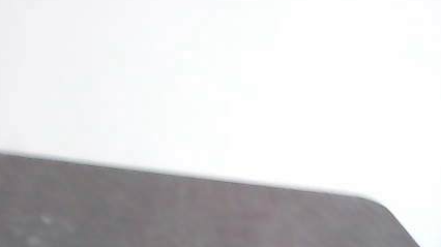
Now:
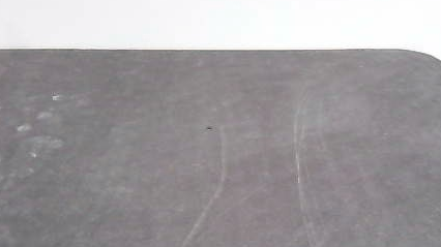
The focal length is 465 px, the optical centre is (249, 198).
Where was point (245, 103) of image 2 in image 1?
[216, 244]
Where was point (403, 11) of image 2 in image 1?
[363, 166]
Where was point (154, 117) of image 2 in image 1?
out of view
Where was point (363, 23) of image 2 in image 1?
[329, 171]
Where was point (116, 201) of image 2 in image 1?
out of view
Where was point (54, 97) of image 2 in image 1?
[45, 219]
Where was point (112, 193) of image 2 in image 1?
out of view
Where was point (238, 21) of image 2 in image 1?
[220, 156]
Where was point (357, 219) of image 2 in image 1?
out of view
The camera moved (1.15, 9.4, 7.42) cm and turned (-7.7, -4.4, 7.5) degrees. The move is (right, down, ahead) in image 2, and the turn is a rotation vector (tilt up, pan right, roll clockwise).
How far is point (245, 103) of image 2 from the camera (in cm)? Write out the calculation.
Match in image 1: (216, 244)
Lens distortion: small
Without the rotation = (216, 244) rotated by (7.7, 4.4, -7.5) degrees = (254, 183)
Disparity in y = 183 - 103 = 80 px
Pixels from centre = 183 - 198 = -15 px
Depth = (focal length × move down - pixels from centre × move ahead) / disparity = (465 × 9.4 - (-15) × 7.42) / 80 = (4371 - (-111.3)) / 80 = 4482.3 / 80 = 56.0 cm
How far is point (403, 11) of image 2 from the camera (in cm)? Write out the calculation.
Match in image 1: (363, 166)
Lens distortion: small
Without the rotation = (363, 166) rotated by (7.7, 4.4, -7.5) degrees = (395, 83)
Disparity in y = 83 - 11 = 72 px
Pixels from centre = 83 - 198 = -115 px
Depth = (focal length × move down - pixels from centre × move ahead) / disparity = (465 × 9.4 - (-115) × 7.42) / 72 = (4371 - (-853.3)) / 72 = 5224.3 / 72 = 72.6 cm
